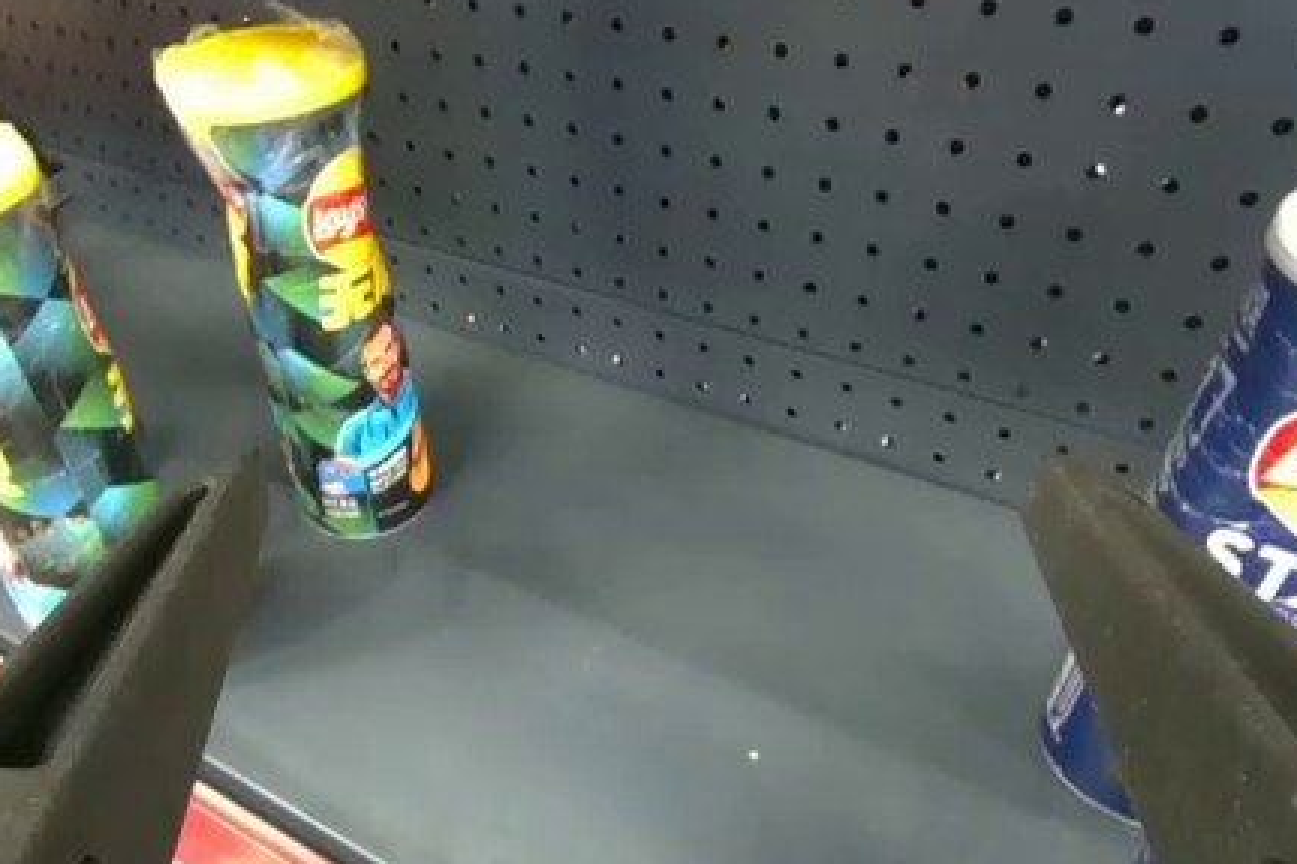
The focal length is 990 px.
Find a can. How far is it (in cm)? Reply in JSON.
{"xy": [263, 82], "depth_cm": 31.4}
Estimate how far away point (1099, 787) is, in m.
0.33
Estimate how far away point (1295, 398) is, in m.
0.23
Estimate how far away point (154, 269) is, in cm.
65.7
